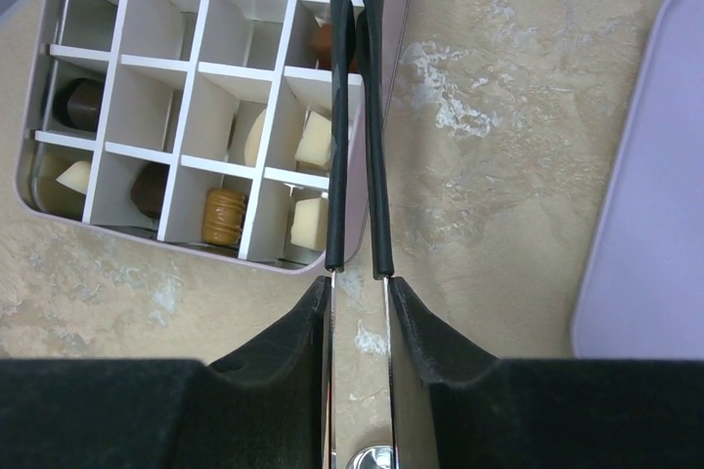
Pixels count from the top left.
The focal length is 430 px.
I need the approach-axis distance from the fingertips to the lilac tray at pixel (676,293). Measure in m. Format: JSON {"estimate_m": 0.030}
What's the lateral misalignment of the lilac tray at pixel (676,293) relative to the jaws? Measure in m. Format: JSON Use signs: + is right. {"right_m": 0.157}
